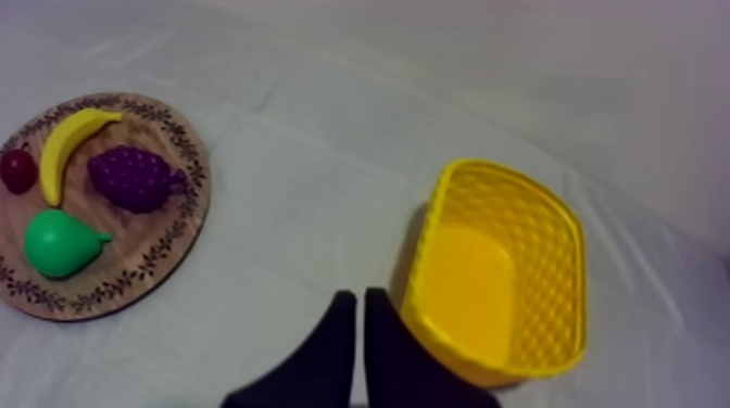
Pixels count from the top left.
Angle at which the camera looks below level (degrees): 53°
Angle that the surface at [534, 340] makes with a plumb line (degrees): 16°
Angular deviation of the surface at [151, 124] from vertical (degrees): 82°
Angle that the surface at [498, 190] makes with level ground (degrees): 86°
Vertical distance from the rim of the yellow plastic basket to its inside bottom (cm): 10.4 centimeters
